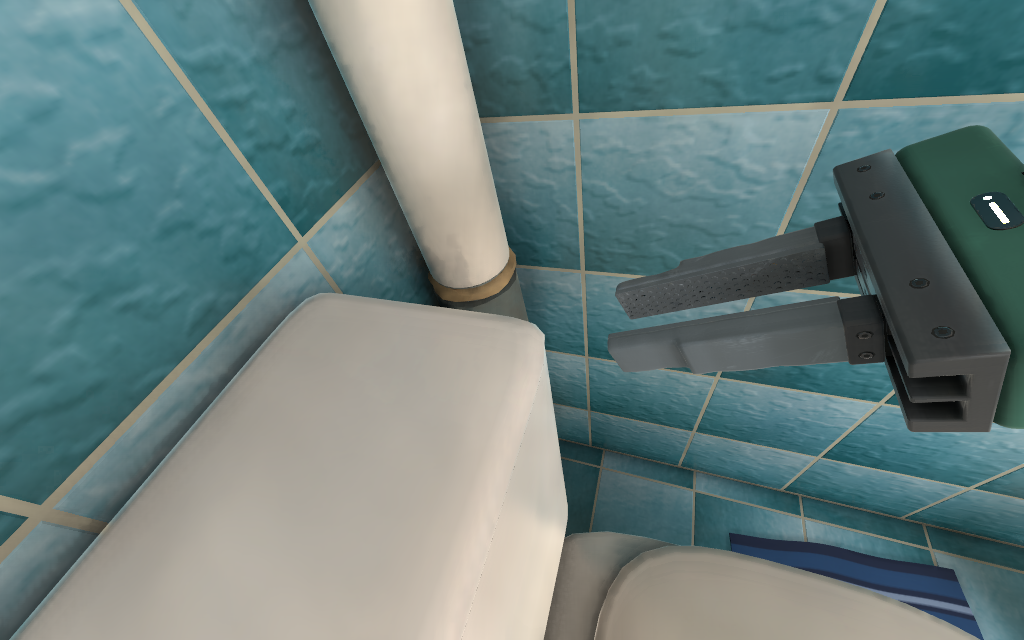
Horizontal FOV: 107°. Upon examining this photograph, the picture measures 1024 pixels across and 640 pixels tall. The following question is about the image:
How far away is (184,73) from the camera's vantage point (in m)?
0.213

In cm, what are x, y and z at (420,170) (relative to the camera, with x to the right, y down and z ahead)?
(-7.2, -11.8, 30.4)

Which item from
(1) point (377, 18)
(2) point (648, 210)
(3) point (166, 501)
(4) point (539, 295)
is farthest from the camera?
(4) point (539, 295)

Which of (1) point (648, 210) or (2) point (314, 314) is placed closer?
(2) point (314, 314)

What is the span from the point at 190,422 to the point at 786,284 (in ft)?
1.137

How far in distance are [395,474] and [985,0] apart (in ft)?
1.434

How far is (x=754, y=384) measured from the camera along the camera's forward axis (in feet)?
1.882

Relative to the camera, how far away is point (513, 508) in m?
0.203

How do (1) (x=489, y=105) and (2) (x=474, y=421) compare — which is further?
(1) (x=489, y=105)

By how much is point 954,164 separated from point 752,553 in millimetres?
842

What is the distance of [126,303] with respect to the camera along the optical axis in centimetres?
20.1

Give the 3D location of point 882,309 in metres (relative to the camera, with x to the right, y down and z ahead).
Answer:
(0.132, -0.004, 0.137)

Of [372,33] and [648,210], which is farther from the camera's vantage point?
[648,210]

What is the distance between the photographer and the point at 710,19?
27.7cm

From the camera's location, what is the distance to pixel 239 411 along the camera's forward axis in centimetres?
22.4

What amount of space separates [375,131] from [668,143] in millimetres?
254

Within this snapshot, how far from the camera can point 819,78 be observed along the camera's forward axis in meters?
0.284

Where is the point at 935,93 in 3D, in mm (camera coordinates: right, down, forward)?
(299, -160, 271)

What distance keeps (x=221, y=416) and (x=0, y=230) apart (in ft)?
0.398

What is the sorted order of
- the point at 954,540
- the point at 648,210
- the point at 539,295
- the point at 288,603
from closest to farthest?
1. the point at 288,603
2. the point at 648,210
3. the point at 539,295
4. the point at 954,540

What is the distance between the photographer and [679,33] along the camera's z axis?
28.9cm

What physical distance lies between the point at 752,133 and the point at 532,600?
0.424m

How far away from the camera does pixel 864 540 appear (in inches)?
28.82
